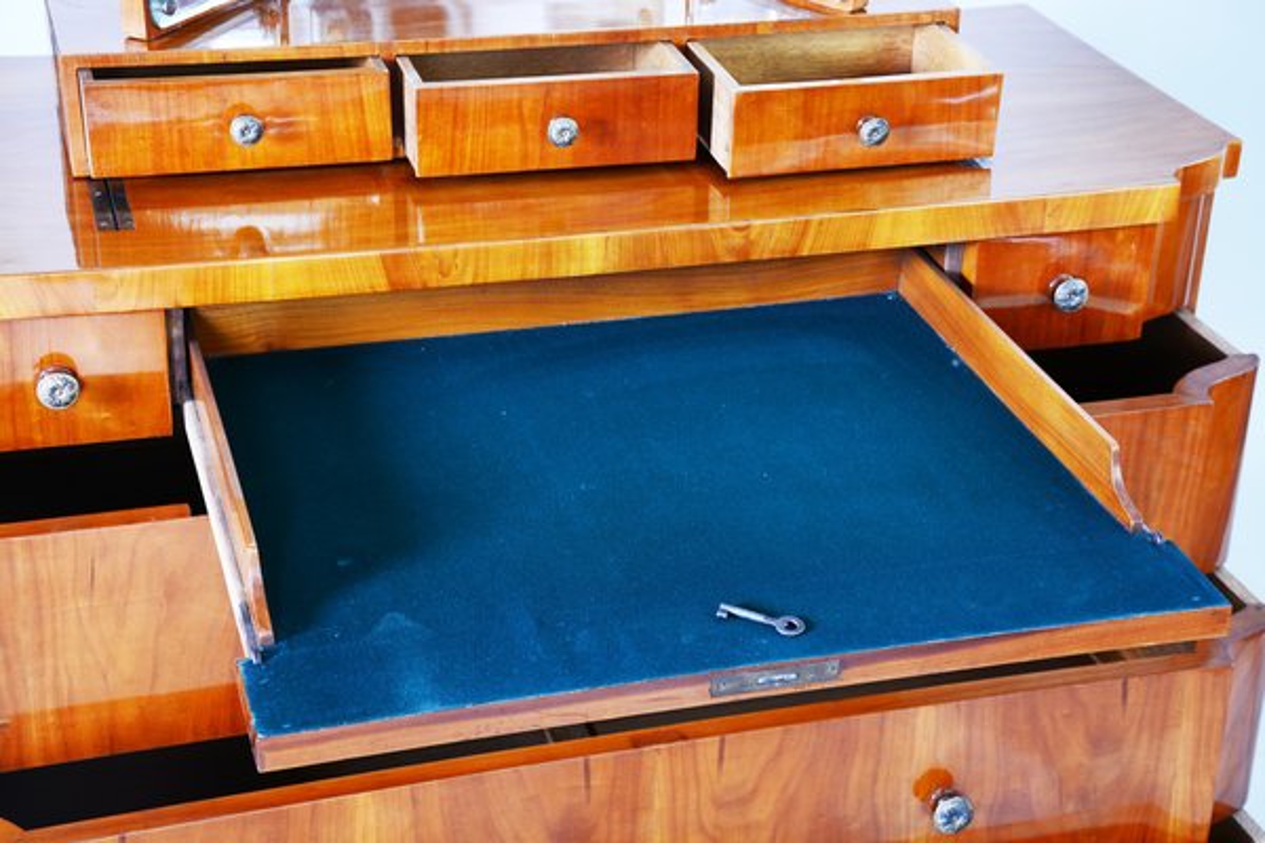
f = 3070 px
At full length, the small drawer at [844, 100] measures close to 0.20 metres.
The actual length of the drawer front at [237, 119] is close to 0.20 metres.
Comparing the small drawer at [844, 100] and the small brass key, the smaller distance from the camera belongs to the small brass key.
